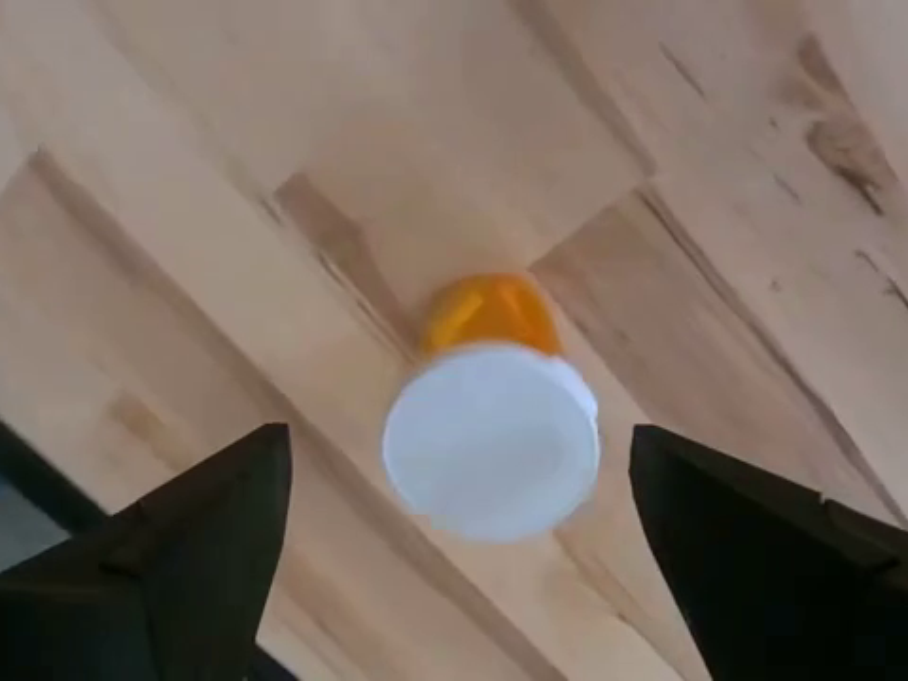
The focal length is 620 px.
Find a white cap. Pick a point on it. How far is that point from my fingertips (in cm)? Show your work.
Where the fingertips would meet: at (469, 447), depth ≈ 10.9 cm
White cap: at (490, 426), depth ≈ 12.8 cm
Ahead = object depth - fingertip depth = 12.8 - 10.9 = 1.9 cm
Right of the fingertips ≈ 0.6 cm
Down from the fingertips ≈ -0.1 cm
Straight-line distance = sqrt(ahead^2 + right^2 + down^2) = sqrt(1.9^2 + 0.6^2 + (-0.1)^2) = 2.0 cm
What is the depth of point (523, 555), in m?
0.223
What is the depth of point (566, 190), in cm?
16.9
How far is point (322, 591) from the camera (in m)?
0.245
